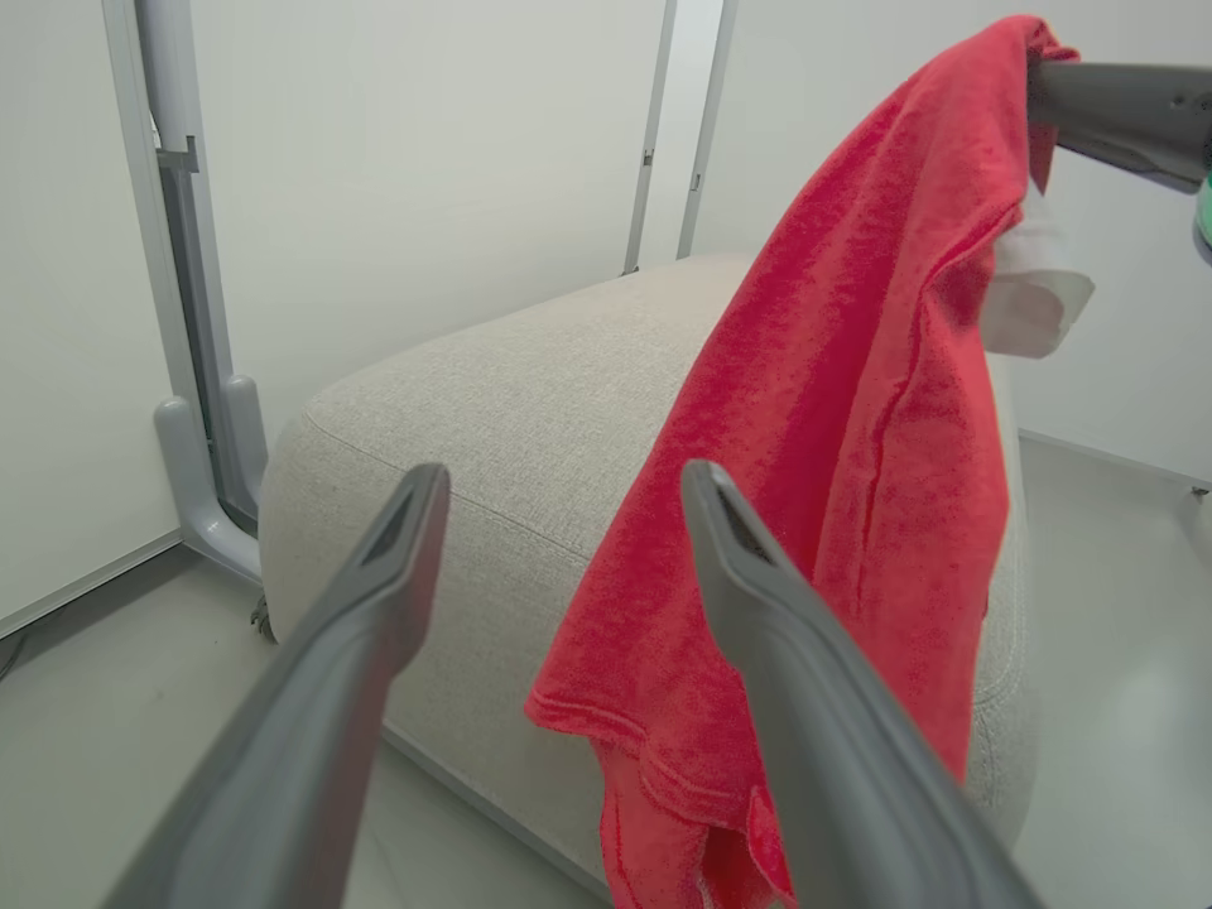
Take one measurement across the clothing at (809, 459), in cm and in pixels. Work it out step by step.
Physical size ≈ 11.1 cm
Endpoints: (658, 434), (1008, 492)
Size in the image = √((1008 − 658)² + (492 − 434)²) = 355 px
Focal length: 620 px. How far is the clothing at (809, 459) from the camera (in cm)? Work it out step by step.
Depth = focal length × physical size ÷ size in the image = 620 × 11.1 ÷ 355 = 19.4 cm
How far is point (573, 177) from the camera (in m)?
1.192
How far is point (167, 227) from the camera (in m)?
0.606
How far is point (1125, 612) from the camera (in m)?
0.879
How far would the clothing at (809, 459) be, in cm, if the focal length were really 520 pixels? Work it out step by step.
Depth = focal length × physical size ÷ size in the image = 520 × 11.1 ÷ 355 = 16.3 cm
